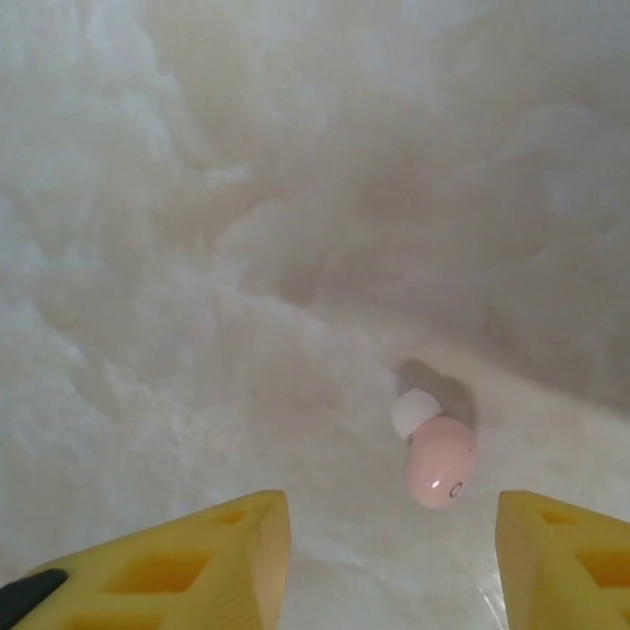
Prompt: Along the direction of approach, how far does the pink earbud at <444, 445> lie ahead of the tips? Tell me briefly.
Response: About 2.7 cm, forward only.

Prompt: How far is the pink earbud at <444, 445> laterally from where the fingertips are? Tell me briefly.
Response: Best guess: 1.2 cm right.

